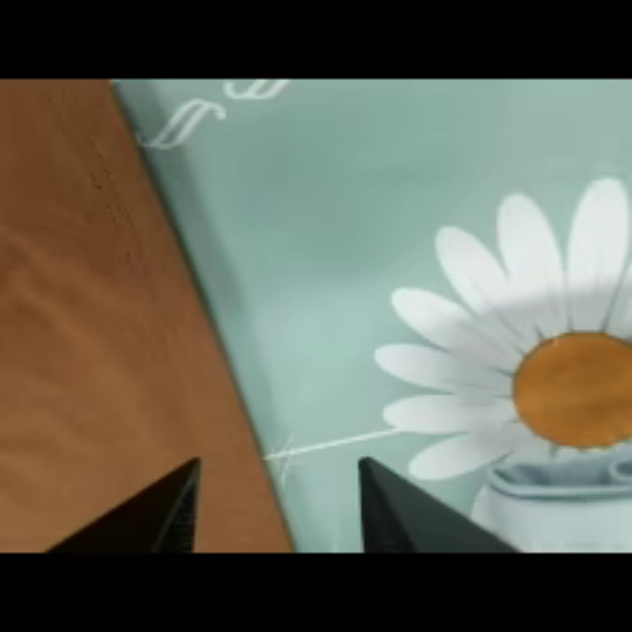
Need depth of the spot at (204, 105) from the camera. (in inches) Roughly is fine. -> 8
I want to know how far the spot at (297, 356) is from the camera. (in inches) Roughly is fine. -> 9
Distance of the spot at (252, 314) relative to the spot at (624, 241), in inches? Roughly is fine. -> 5
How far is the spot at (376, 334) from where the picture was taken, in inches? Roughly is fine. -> 9
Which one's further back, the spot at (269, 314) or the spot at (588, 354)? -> spot at (269, 314)
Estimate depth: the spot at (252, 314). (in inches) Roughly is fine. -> 9
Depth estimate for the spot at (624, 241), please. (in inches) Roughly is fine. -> 7
